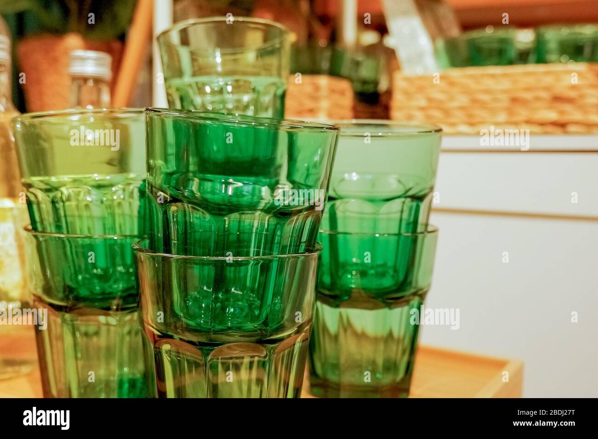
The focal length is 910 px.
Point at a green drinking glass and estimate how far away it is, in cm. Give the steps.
Location: (233, 184)
Edges: (147, 186), (327, 182)
Size in pixels = √((327 − 147)² + (186 − 182)²) = 180 px
True size ≈ 8.8 cm
Distance from the camera = focal length × true size ÷ size in pixels = 910 × 8.8 ÷ 180 = 44.5 cm
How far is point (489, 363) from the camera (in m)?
0.614
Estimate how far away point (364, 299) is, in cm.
53.0
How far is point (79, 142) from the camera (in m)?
0.489
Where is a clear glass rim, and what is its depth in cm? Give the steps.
Location: (244, 119)
Edges: (145, 110), (339, 128)
Size in pixels = √((339 − 145)² + (128 − 110)²) = 195 px
True size ≈ 9.3 cm
Distance from the camera = focal length × true size ÷ size in pixels = 910 × 9.3 ÷ 195 = 43.4 cm
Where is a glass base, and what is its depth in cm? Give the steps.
Location: (356, 391)
Edges: (309, 388), (408, 391)
Size in pixels = √((408 − 309)² + (391 − 388)²) = 99 px
True size ≈ 5.8 cm
Distance from the camera = focal length × true size ÷ size in pixels = 910 × 5.8 ÷ 99 = 53.3 cm
